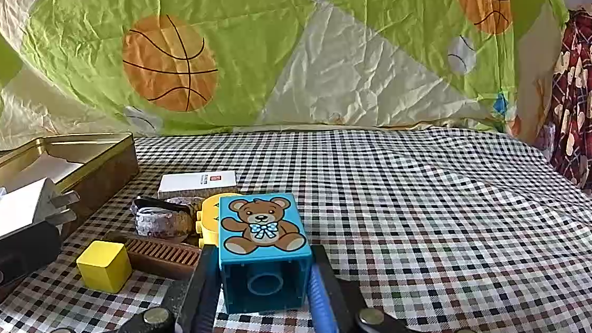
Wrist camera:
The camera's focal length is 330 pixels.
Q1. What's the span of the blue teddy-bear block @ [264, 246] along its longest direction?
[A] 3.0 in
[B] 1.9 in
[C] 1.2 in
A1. [B] 1.9 in

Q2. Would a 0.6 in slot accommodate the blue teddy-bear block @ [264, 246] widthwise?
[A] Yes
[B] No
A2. [B] No

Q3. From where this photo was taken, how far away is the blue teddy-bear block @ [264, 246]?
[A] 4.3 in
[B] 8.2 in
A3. [A] 4.3 in

